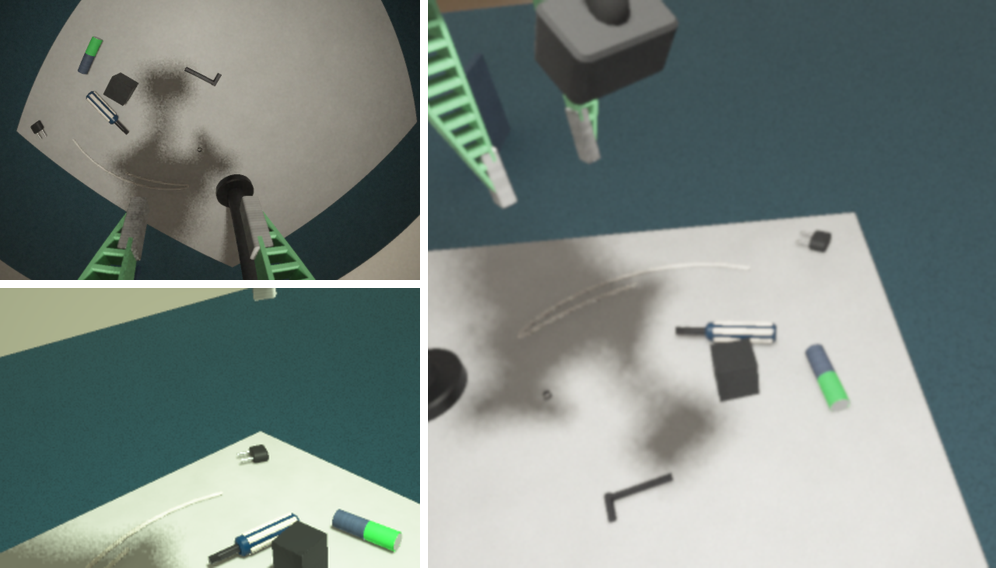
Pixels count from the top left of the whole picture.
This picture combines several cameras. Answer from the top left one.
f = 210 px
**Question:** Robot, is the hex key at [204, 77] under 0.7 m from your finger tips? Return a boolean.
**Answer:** true

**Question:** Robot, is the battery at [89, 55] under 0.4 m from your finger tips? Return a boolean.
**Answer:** true

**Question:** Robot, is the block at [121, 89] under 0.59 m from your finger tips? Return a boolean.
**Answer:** true

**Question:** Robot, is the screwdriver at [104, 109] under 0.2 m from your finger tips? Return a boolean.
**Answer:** false

